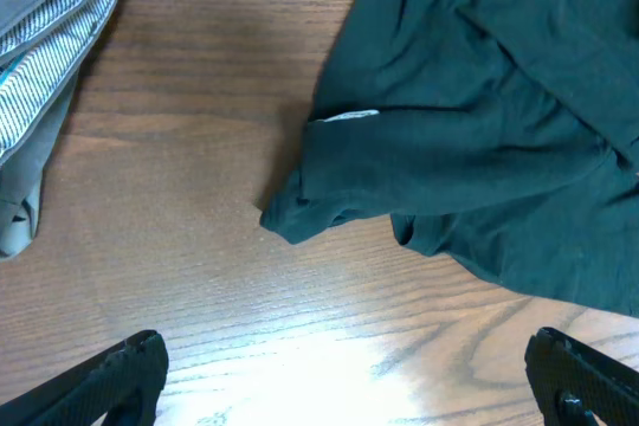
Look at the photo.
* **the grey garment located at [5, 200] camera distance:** 206 mm.
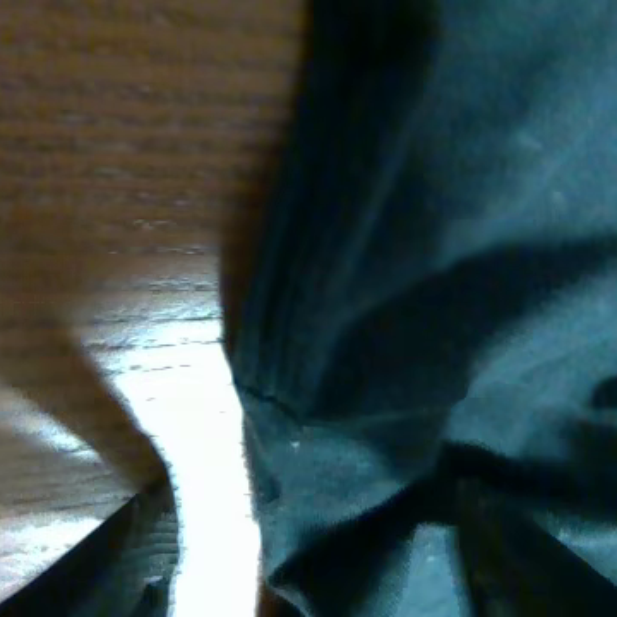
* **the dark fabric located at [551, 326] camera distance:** 97 mm.
